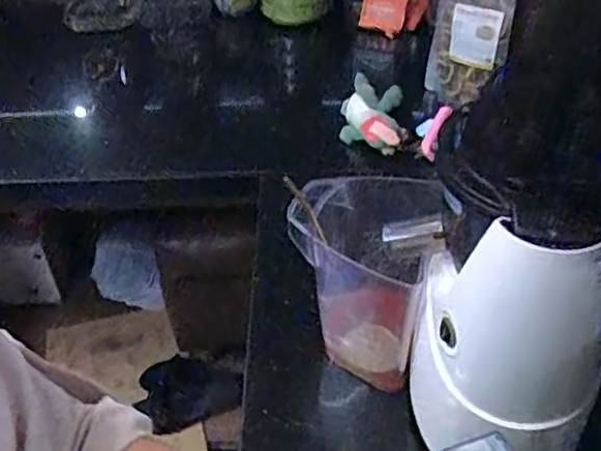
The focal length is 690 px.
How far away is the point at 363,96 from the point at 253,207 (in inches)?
9.14

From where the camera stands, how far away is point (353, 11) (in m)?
1.246

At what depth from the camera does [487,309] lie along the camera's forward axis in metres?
0.539

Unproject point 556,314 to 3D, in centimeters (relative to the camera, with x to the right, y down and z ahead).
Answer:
(18.0, 6.3, 49.7)

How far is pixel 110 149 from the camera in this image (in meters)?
1.370

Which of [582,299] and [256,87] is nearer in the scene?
[582,299]

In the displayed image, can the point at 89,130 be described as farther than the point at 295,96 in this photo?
Yes

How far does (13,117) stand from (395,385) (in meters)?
1.023

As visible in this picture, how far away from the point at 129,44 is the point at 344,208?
2.496ft

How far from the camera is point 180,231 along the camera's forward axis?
4.027 ft

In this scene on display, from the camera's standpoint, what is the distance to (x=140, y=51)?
49.52 inches

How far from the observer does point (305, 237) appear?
1.995ft

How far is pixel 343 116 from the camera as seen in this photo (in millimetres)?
981

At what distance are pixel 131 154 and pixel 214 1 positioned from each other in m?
0.357

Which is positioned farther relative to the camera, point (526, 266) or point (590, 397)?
point (590, 397)

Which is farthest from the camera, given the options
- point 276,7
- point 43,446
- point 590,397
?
point 276,7

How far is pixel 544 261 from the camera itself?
0.466 meters

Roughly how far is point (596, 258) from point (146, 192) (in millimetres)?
963

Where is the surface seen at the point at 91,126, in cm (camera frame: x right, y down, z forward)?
(-41.8, -19.8, 135.7)

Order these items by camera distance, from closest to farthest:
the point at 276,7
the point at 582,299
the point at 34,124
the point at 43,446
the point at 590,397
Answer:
the point at 43,446 → the point at 582,299 → the point at 590,397 → the point at 276,7 → the point at 34,124

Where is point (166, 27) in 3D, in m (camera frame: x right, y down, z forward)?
(-0.241, -0.355, 1.223)

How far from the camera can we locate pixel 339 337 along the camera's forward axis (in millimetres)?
663

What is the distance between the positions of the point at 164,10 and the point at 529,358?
91.1 cm
